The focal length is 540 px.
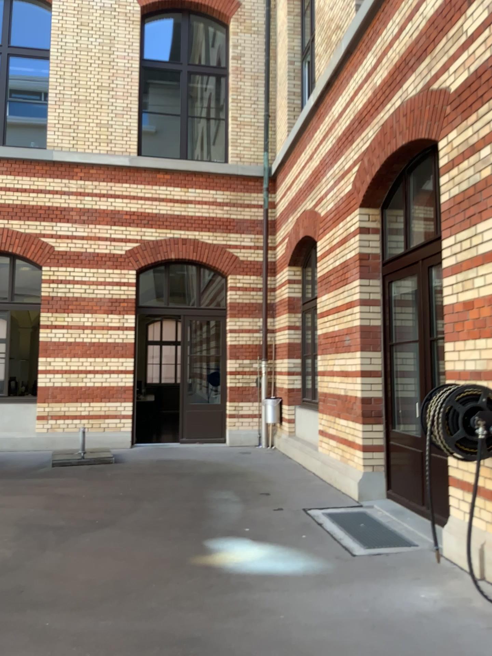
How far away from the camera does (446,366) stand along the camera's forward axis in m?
4.15

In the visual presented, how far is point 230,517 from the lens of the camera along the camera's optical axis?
16.1ft

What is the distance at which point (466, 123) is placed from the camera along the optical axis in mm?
3842

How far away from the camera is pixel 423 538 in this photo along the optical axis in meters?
4.29

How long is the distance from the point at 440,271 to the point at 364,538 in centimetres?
217

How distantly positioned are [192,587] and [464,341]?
98.9 inches

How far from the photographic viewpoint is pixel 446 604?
3.10 m

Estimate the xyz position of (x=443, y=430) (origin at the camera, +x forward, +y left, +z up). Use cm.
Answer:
(327, -118, -63)

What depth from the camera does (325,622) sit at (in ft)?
9.61

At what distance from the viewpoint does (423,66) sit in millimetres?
4555

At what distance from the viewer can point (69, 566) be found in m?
3.79

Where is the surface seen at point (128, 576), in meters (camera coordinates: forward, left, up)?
(3.61, 0.79, -1.66)

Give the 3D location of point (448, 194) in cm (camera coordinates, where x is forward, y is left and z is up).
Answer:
(405, -150, 98)

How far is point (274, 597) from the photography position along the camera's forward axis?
325 cm
